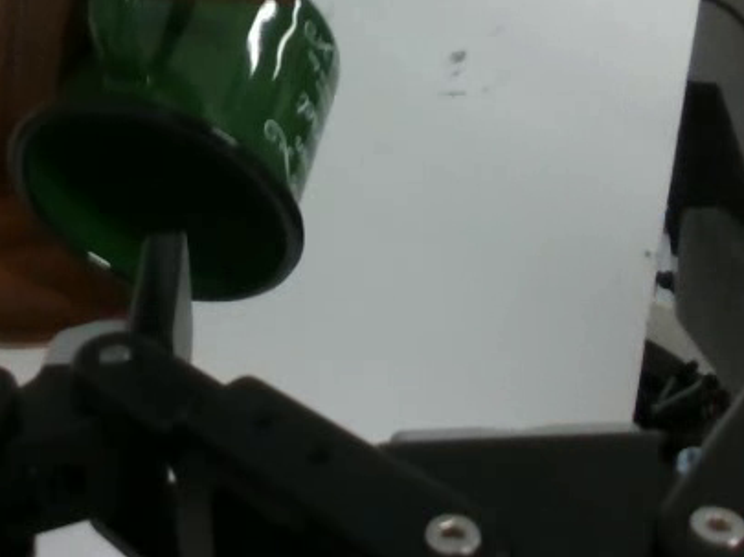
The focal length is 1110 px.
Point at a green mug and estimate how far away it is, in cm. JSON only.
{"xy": [186, 124], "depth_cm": 30.2}
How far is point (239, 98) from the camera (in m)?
0.314
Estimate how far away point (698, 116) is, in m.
1.244
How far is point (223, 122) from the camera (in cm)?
30.5
